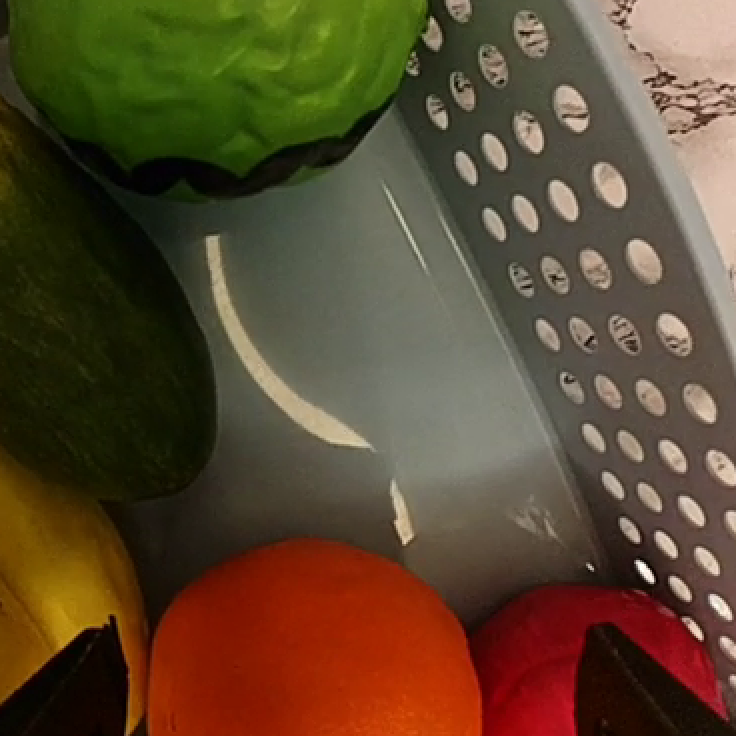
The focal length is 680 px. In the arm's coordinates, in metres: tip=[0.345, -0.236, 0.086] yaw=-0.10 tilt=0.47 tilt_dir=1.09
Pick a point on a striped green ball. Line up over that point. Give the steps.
Striped green ball: pixel (215, 3)
Going straight down, the gripper lands at: (323, 602)
Gap right in the picture ≈ -0.019 m
Gap up in the picture ≈ 0.099 m
Picture right, in the arm's axes = (cos(yaw), sin(yaw)) = (cos(-0.10), sin(-0.10)) = (0.995, -0.100)
Picture up, in the arm's axes = (-sin(yaw), cos(yaw)) = (0.100, 0.995)
Move = gap right × picture right + gap up × picture up = -0.019 × (0.995, -0.100) + 0.099 × (0.100, 0.995) = (-0.009, 0.100) m
Target = tip + move = (0.345, -0.236) + (-0.009, 0.100) = (0.336, -0.136) m
Distance to move = √((-0.009)² + 0.100²) = 0.100 m
Lined up before the move (within 0.02 m)? 0.100 ≥ 0.02, so no
